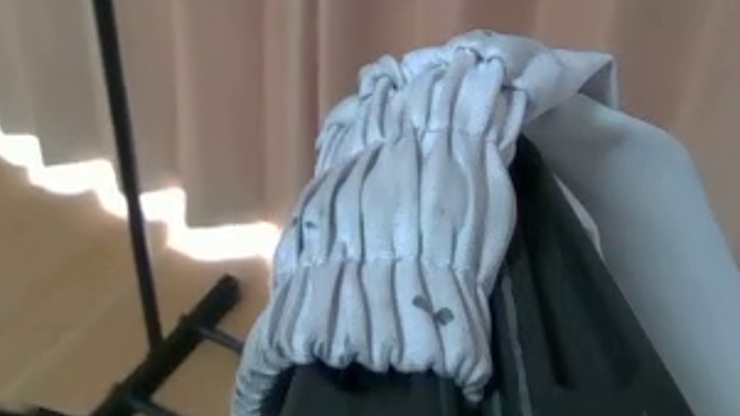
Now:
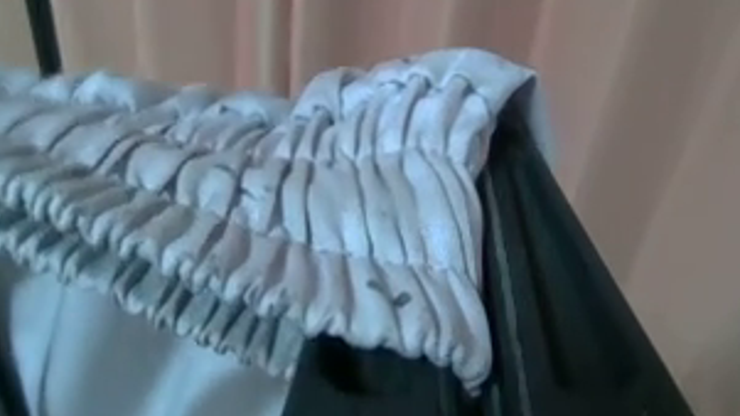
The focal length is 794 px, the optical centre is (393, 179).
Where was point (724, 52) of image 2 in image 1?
[703, 15]
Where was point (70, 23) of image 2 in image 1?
[115, 32]
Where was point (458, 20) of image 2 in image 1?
[466, 3]
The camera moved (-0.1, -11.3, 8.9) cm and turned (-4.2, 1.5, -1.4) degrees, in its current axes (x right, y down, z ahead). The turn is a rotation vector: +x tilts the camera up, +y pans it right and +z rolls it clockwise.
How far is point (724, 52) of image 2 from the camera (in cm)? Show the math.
In image 1: (703, 15)
Lens distortion: small
Without the rotation = (703, 15) rotated by (4.2, -1.5, 1.4) degrees = (689, -37)
Parallax in y = -37 − 52 = -89 px
Pixels from centre = -37 − 179 = -216 px
Depth = (focal length × move down − pixels from centre × move ahead) / parallax = (794 × (-11.3) − (-216) × 8.9) / (-89) = (-8972.2 − (-1922.4)) / (-89) = -7049.8 / (-89) = 79.2 cm
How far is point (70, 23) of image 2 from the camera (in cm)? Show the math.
In image 1: (115, 32)
Lens distortion: small
Without the rotation = (115, 32) rotated by (4.2, -1.5, 1.4) degrees = (91, -38)
Parallax in y = -38 − 23 = -61 px
Pixels from centre = -38 − 179 = -217 px
Depth = (focal length × move down − pixels from centre × move ahead) / parallax = (794 × (-11.3) − (-217) × 8.9) / (-61) = (-8972.2 − (-1931.3)) / (-61) = -7040.9 / (-61) = 115.4 cm
